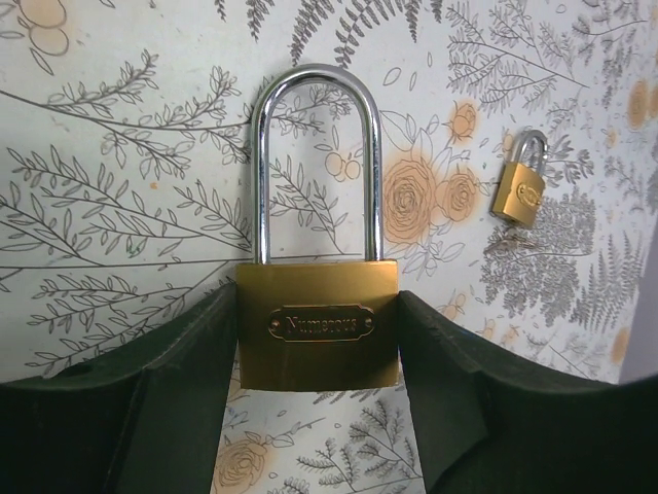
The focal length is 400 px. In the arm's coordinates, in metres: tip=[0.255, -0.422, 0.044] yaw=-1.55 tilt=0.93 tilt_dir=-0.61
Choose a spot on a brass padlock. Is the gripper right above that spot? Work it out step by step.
Brass padlock: pixel (316, 323)
Where the gripper would land: (317, 299)
Error right in the image ≈ -0.009 m
Error up in the image ≈ -0.004 m
Image right, in the arm's axes = (cos(yaw), sin(yaw)) = (cos(-1.55), sin(-1.55)) = (0.021, -1.000)
Image up, in the arm's axes = (-sin(yaw), cos(yaw)) = (1.000, 0.021)
Move = error right × image right + error up × image up = -0.009 × (0.021, -1.000) + (-0.004) × (1.000, 0.021) = (-0.004, 0.009) m
Target = tip + move = (0.255, -0.422) + (-0.004, 0.009) = (0.251, -0.413) m
Distance to move = √((-0.004)² + 0.009²) = 0.010 m
Lined up (within 0.02 m)? 0.010 < 0.02, so yes
